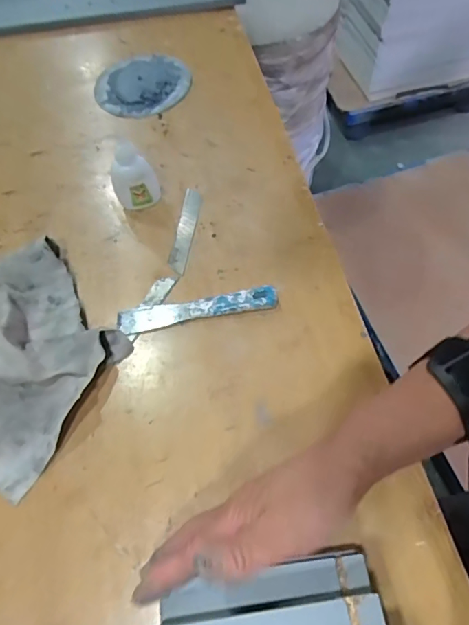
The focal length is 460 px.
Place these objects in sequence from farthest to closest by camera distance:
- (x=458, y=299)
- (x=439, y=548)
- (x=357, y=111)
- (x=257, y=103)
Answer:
1. (x=357, y=111)
2. (x=458, y=299)
3. (x=257, y=103)
4. (x=439, y=548)

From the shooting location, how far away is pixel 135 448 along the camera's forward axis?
357 millimetres

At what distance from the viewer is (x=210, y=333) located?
0.396 m

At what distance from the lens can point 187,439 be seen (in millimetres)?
358

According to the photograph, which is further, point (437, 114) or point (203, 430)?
point (437, 114)

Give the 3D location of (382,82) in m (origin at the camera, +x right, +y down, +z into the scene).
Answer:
(0.464, -0.720, 1.435)

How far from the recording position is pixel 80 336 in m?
0.392

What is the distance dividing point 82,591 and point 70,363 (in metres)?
0.163

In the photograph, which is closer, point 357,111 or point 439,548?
point 439,548

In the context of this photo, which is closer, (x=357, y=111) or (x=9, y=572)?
(x=9, y=572)

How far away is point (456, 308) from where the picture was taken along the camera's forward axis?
46.14 inches

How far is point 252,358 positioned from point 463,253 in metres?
1.029

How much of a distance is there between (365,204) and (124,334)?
0.984 metres

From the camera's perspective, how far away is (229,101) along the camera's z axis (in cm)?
54.0

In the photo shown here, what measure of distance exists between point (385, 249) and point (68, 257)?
0.951 m

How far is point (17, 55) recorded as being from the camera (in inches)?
23.49

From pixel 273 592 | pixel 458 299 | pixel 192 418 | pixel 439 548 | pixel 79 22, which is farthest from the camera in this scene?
pixel 458 299

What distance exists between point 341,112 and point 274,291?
1.298 metres

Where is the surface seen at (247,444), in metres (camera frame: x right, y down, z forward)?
(0.010, 0.102, 0.352)

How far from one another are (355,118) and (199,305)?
134.7cm

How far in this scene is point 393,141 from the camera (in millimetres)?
1640

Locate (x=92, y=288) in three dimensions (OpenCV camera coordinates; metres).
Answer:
(-0.133, -0.023, 0.430)

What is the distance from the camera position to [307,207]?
0.457m
